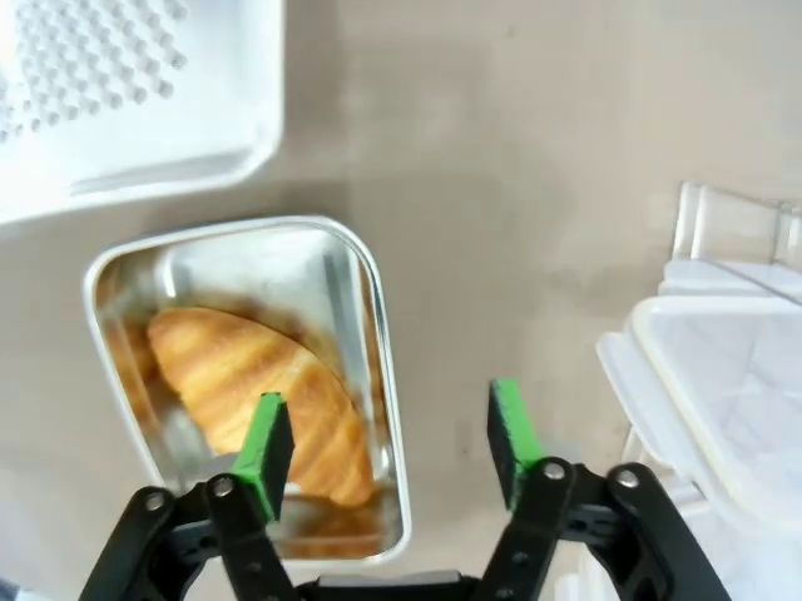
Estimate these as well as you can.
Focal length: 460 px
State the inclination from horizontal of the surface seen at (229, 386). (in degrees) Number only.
23
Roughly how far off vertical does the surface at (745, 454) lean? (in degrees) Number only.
12
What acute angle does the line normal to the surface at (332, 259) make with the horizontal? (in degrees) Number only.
88
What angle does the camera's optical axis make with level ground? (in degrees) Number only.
69
